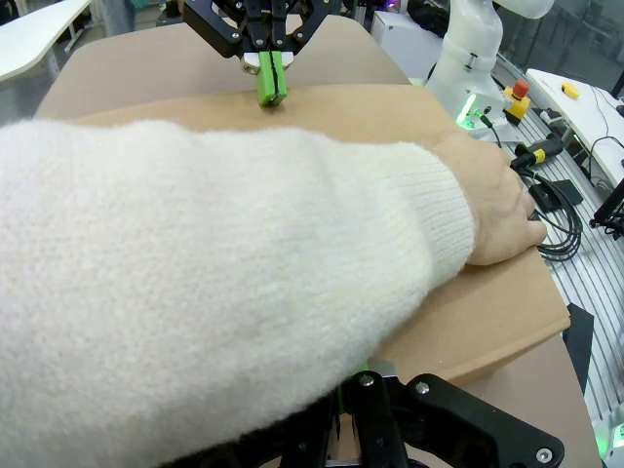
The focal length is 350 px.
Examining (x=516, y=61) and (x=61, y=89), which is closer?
(x=61, y=89)

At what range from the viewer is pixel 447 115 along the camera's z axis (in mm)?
278

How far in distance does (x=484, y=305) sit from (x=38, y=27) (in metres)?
1.206

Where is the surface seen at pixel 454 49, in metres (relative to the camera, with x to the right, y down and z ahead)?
(0.276, -0.360, 0.568)

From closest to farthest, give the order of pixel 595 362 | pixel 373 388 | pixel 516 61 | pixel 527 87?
pixel 373 388 < pixel 595 362 < pixel 527 87 < pixel 516 61

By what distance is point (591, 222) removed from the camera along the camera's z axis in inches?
19.02

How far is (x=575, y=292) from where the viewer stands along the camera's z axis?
1.585ft

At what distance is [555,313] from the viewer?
0.600 ft

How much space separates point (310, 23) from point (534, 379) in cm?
36.0

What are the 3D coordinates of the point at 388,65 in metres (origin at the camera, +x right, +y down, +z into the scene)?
(0.131, -0.287, 0.532)

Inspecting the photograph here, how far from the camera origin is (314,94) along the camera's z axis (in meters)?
0.274

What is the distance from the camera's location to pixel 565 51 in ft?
6.510

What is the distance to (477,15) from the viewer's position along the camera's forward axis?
19.72 inches

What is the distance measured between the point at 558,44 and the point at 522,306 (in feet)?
10.193

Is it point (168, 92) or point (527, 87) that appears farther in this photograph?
point (527, 87)

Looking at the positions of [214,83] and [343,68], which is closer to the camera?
[214,83]

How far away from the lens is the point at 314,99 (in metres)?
0.269

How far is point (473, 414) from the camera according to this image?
0.080 metres

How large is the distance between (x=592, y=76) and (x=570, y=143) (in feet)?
5.878

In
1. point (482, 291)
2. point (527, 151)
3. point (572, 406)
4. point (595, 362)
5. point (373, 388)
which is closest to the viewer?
point (373, 388)

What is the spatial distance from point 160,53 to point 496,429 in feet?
2.124

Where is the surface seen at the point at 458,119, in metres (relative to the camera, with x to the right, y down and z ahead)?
(0.308, -0.246, 0.660)

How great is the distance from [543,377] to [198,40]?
69.5cm
